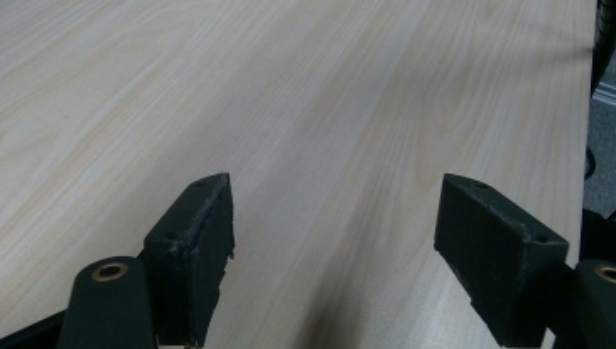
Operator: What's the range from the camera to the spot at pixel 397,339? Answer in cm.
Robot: about 13cm
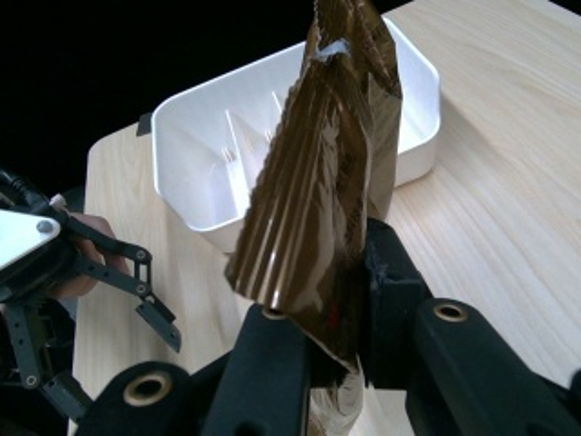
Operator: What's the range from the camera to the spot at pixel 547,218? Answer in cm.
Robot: about 29cm
